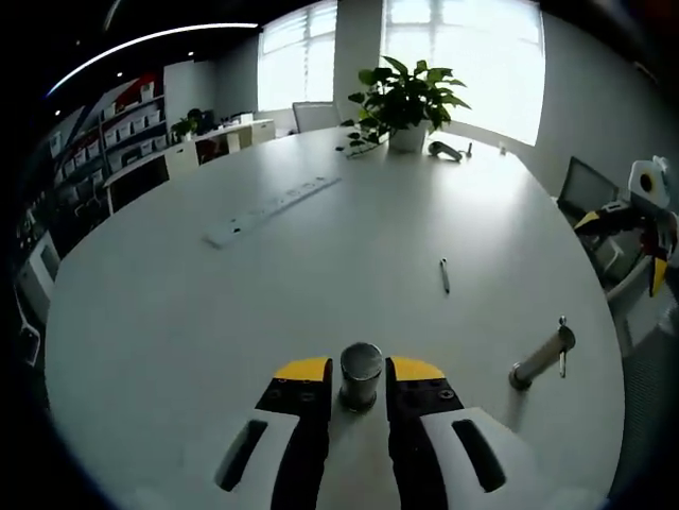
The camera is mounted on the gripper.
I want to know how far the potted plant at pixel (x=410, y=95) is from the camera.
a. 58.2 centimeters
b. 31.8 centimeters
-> a. 58.2 centimeters
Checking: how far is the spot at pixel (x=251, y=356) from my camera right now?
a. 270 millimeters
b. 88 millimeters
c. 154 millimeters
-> c. 154 millimeters
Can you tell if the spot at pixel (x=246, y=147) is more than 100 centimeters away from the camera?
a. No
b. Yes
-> b. Yes
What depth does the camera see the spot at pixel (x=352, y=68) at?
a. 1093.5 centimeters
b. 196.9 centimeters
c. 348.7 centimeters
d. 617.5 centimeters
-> b. 196.9 centimeters
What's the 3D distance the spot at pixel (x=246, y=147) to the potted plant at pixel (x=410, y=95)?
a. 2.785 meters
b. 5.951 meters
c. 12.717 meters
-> a. 2.785 meters
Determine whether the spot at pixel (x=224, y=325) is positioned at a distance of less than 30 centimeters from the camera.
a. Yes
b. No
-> a. Yes
